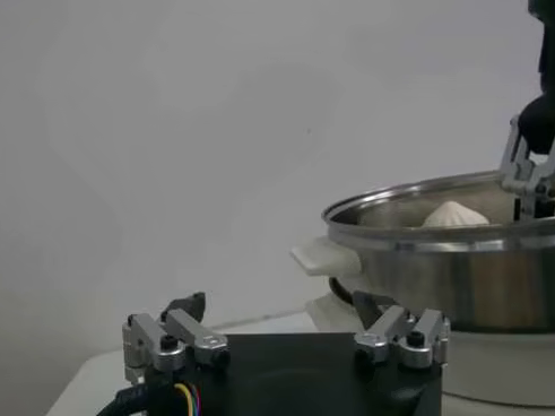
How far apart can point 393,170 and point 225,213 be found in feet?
1.040

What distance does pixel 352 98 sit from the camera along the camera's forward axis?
661 mm

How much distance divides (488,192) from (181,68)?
49.0cm

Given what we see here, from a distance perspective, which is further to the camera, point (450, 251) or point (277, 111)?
point (277, 111)

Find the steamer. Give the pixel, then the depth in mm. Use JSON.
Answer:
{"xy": [484, 265], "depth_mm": 244}

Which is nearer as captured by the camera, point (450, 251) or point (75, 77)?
point (450, 251)

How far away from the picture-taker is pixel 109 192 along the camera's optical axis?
2.010 ft

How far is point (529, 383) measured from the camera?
255mm

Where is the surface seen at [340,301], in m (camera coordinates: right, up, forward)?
(0.060, -0.088, 0.354)

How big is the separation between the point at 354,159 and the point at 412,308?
1.414ft

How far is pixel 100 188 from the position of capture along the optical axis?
60.9 centimetres

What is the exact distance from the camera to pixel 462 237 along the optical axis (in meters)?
0.246

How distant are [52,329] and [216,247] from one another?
324 mm

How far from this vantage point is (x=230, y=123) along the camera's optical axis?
24.85 inches

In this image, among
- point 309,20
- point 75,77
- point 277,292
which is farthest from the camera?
point 277,292

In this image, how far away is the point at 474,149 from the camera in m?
0.709

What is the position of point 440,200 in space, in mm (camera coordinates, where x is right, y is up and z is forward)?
(213, 10, 496)

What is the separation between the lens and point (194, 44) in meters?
0.603
